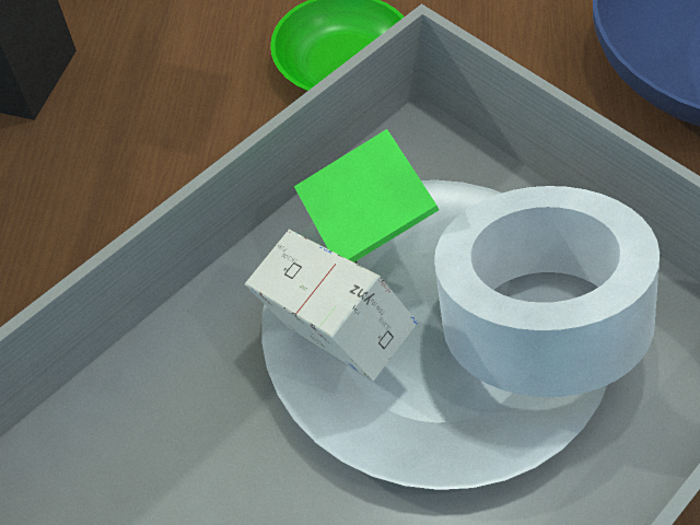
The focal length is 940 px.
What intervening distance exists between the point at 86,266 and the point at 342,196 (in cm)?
14.4

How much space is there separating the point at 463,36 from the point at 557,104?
7.4 centimetres

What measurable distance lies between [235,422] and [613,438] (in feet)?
0.677

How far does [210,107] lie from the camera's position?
653 mm

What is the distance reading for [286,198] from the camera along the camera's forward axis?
600mm

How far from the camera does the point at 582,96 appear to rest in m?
0.651

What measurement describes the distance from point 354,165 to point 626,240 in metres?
0.155

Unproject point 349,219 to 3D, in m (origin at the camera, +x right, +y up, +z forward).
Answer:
(0.000, 0.024, 0.521)

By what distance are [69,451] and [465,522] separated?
0.710 feet

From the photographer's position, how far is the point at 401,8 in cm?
70.3

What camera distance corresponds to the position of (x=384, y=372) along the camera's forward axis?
532mm

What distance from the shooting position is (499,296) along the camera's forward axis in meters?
0.469

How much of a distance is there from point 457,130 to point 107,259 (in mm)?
257

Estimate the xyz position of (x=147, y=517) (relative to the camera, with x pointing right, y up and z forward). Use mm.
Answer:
(-106, -133, 494)

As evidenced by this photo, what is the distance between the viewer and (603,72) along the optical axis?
26.08 inches

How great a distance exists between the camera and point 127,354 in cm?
54.6

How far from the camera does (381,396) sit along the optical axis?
524 mm

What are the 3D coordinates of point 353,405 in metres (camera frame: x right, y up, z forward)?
(0.002, -0.078, 0.517)
